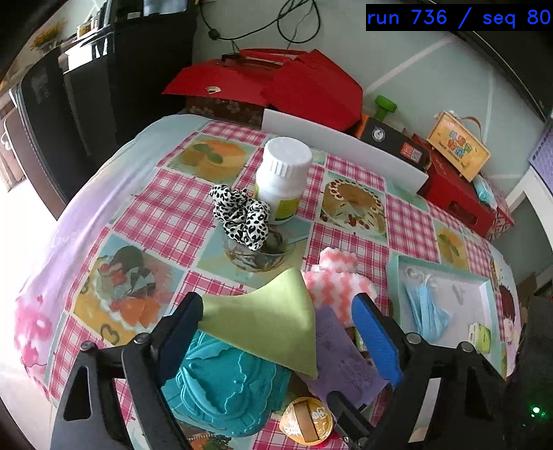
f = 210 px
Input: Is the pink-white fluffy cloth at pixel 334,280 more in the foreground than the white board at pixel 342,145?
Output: Yep.
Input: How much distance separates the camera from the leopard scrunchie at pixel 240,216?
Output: 23.7 cm.
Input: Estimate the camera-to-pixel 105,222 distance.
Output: 21.3 cm.
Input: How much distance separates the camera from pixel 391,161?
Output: 39.3 cm.
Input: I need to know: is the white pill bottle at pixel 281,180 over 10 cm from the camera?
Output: Yep.
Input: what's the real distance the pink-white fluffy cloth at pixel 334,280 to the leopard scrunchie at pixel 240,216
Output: 12.5 cm.
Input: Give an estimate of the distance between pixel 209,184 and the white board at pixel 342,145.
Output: 29.0 cm.
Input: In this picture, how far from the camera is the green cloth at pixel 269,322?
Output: 12.0 cm.
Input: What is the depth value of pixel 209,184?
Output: 28.4 cm.
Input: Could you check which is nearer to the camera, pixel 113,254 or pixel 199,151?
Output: Pixel 113,254.
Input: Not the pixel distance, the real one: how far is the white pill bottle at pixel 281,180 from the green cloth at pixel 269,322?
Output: 13.8 cm.
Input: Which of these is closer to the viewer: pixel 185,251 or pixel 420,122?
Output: Pixel 185,251.
